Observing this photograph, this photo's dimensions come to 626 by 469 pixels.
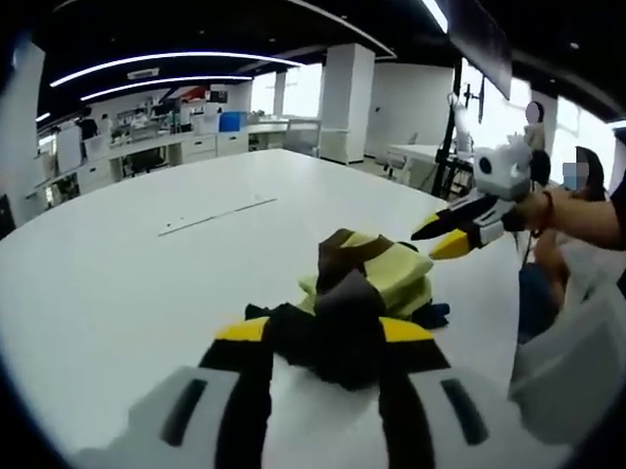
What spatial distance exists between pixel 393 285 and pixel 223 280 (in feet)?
0.727

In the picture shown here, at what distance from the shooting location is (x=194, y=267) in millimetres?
303

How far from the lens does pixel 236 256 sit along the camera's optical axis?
1.116 ft

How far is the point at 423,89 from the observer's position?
145.42 inches

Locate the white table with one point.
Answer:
(131,264)

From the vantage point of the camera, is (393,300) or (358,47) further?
(358,47)

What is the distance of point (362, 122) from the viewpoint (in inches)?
166.99

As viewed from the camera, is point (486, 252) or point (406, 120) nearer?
point (486, 252)

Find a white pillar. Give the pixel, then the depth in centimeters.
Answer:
(348, 100), 380.9 centimeters

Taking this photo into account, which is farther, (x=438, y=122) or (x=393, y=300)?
(x=438, y=122)

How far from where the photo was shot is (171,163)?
2261 mm

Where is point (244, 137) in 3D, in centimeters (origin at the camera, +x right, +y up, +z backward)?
(-79.3, 110.4, -231.2)

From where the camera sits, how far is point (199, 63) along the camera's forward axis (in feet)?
13.858

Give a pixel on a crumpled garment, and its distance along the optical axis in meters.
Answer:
[380,275], 0.205 meters

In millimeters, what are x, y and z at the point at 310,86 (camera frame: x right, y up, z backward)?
(-104, 3944, -4992)

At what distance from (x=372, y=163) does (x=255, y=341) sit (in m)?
5.033

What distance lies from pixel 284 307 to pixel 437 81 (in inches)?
212.05

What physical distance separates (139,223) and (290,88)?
6.538m

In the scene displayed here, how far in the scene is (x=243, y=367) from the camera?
0.238 ft

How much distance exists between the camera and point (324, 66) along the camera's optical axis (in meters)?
4.487
